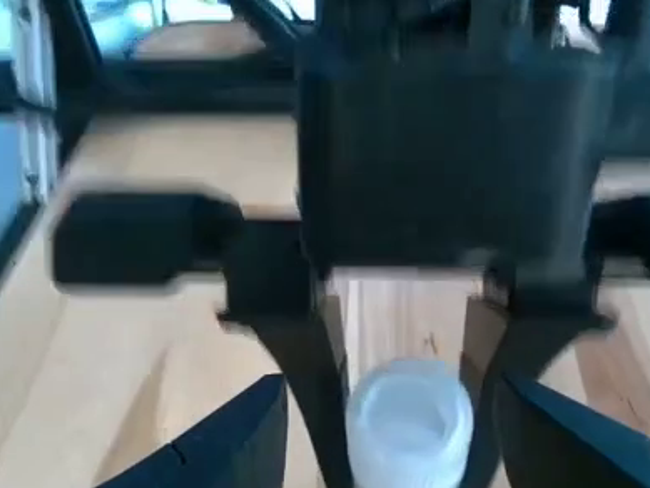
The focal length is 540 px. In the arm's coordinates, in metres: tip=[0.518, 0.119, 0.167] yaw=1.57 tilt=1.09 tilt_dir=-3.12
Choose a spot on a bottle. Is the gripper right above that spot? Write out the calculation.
Bottle: at (408, 443)
Going straight down, the gripper lands at: (395, 460)
Error right in the image ≈ 0.003 m
Error up in the image ≈ 0.004 m
Image right, in the arm's axes = (cos(yaw), sin(yaw)) = (cos(1.57), sin(1.57)) = (0.001, 1.000)
Image up, in the arm's axes = (-sin(yaw), cos(yaw)) = (-1.000, 0.001)
Move = error right · image right + error up · image up = 0.003 · (0.001, 1.000) + 0.004 · (-1.000, 0.001) = (-0.004, 0.003) m
Target = tip + move = (0.518, 0.119) + (-0.004, 0.003) = (0.514, 0.122) m
Distance to move = √((-0.004)² + 0.003²) = 0.005 m
Lined up (within 0.02 m)? 0.005 < 0.02, so yes
